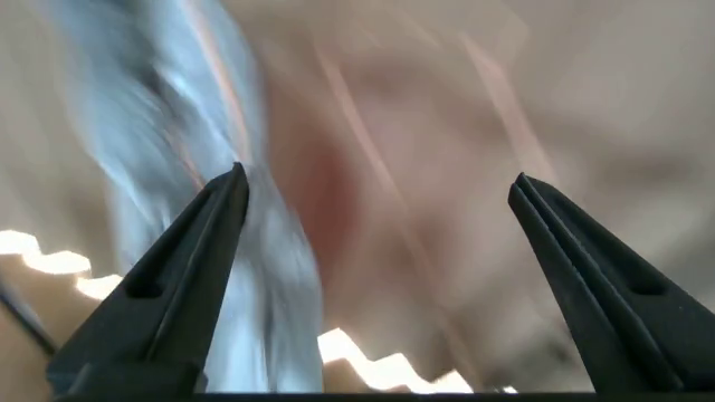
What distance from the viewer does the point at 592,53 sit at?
17.18 inches

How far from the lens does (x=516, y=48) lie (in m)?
0.440

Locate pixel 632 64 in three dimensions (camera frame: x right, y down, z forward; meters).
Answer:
(0.338, -0.167, 0.441)

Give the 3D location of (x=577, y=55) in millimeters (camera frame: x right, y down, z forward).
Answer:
(268, -177, 439)

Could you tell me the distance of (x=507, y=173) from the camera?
577 millimetres

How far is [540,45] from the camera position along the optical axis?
0.434 m

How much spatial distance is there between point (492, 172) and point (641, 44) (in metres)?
0.238

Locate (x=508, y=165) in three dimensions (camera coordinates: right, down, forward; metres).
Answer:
(0.237, -0.055, 0.564)

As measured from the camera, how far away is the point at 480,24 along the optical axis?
16.71 inches

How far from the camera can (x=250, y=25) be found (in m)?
0.454

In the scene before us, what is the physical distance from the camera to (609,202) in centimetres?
59.0

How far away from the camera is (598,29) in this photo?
16.39 inches

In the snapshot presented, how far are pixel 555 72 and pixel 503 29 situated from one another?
0.301 feet

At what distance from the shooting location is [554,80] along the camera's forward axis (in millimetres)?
463
